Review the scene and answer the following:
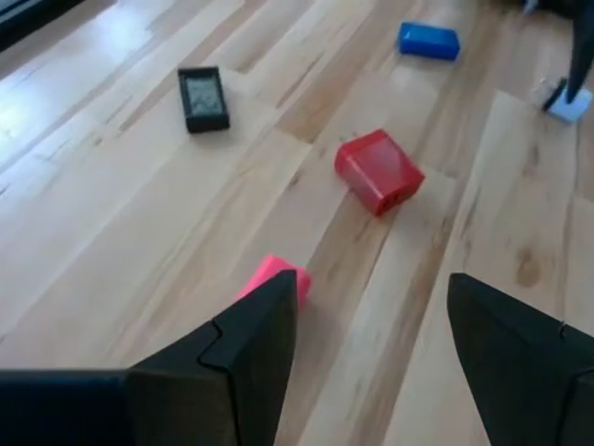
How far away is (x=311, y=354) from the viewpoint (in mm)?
251

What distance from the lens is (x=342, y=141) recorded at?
349 mm

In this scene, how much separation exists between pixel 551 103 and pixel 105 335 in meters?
0.439

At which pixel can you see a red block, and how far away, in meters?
[379, 172], 0.300 meters

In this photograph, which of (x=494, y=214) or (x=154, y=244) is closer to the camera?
(x=154, y=244)

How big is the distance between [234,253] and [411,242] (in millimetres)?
131

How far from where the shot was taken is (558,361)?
0.058m

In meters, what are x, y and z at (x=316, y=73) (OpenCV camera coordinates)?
(0.019, -0.146, 0.394)

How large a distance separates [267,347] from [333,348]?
0.189 meters

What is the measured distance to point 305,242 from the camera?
29.4 centimetres

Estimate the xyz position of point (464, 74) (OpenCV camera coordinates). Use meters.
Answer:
(0.180, -0.159, 0.414)

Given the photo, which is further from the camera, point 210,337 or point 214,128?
point 214,128

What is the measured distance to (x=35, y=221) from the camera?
28.9cm

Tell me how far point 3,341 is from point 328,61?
34.5cm

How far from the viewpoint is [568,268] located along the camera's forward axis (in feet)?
0.973

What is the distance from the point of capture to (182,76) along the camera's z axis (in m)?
0.357

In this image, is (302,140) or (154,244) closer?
(154,244)

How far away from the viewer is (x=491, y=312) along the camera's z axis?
0.253ft
